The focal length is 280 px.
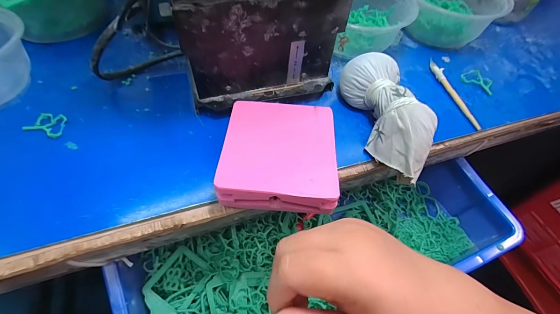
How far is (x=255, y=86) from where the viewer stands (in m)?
0.303

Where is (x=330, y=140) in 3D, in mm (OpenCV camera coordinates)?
(47, -16, 260)

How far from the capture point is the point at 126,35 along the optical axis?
381 millimetres

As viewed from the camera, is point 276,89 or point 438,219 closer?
point 276,89

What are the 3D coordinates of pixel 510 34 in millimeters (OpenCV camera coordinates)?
(349, -185, 421)

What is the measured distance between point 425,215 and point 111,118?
412 mm

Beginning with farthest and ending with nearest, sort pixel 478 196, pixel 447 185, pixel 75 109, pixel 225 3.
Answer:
pixel 447 185 → pixel 478 196 → pixel 75 109 → pixel 225 3

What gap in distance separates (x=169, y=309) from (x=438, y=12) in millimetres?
475

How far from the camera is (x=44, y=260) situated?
0.214m

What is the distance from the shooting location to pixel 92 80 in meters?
0.324

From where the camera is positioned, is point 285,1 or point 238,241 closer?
point 285,1

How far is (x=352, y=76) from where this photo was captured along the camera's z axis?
11.67 inches

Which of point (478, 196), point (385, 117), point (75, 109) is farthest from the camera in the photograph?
point (478, 196)

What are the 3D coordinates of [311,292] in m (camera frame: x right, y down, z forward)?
(0.016, 0.069, 0.141)

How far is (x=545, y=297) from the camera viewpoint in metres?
0.493

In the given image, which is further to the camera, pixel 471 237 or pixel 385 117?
pixel 471 237

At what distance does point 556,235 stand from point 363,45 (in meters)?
0.450

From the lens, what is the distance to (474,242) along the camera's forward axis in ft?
1.220

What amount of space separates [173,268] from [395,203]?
303 millimetres

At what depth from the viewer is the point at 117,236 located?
0.226m

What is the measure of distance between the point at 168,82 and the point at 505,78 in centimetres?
42.6

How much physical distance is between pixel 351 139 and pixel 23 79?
366 mm

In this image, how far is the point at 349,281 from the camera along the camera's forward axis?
0.445ft
